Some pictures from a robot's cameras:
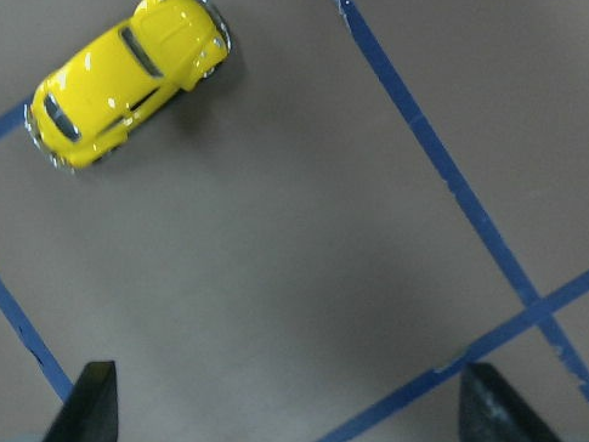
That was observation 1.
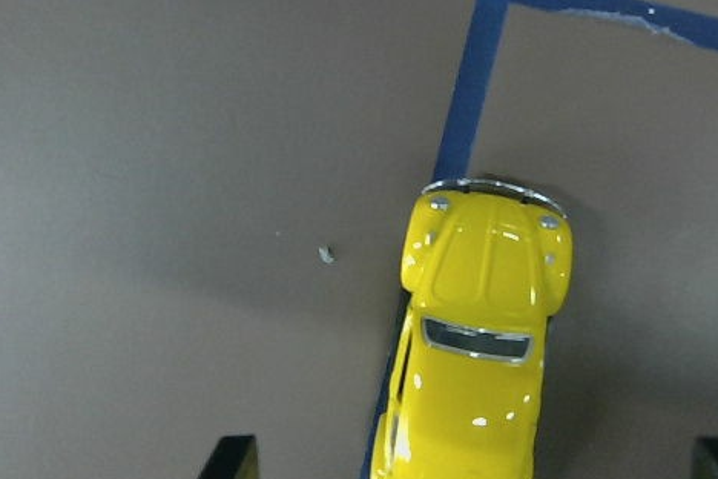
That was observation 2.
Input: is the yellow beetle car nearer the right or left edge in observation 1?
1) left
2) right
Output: 1) left
